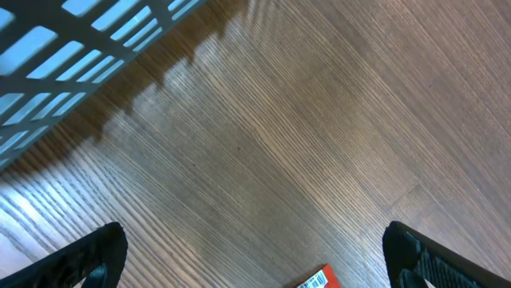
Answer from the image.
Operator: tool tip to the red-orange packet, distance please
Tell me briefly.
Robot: Roughly 22.0 centimeters.
